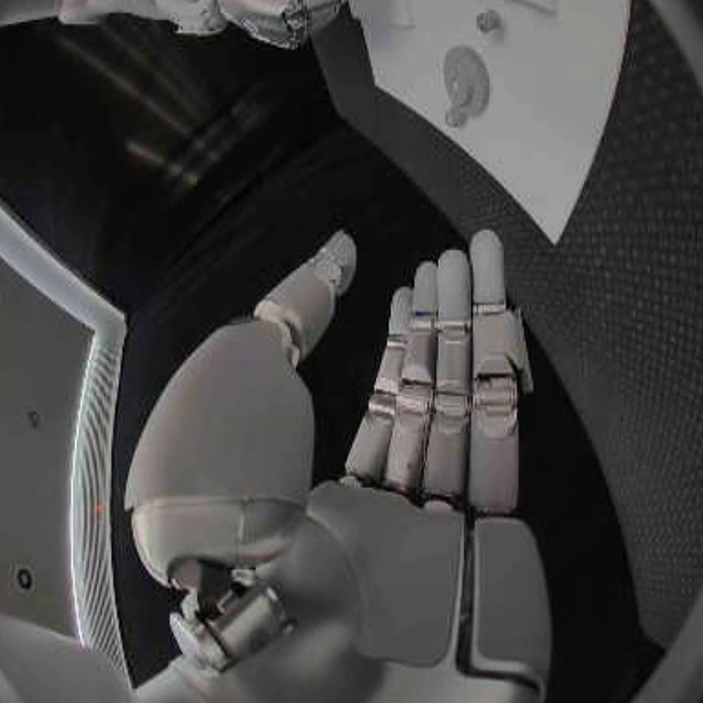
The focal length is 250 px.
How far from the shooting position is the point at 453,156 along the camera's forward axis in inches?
10.69

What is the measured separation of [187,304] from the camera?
1.064 metres

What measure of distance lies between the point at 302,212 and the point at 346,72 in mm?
619

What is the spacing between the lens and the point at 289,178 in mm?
1093

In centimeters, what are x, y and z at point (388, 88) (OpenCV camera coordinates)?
(6.3, -32.7, 30.6)

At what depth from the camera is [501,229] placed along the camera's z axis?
0.260 metres

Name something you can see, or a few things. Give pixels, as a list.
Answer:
- board (592, 125)

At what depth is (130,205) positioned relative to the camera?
85.5cm

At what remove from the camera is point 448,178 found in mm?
311

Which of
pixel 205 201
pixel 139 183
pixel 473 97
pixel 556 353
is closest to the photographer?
pixel 473 97

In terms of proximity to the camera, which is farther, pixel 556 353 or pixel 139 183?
pixel 139 183

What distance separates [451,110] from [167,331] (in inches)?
53.48

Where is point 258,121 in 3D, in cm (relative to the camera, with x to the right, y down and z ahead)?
(-41.8, -85.5, 91.6)

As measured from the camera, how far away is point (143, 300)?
4.142 ft

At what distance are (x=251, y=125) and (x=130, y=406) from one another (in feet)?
4.280

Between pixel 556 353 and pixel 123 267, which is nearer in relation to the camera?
pixel 556 353

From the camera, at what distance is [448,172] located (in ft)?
1.000

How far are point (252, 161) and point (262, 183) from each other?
11.4 cm
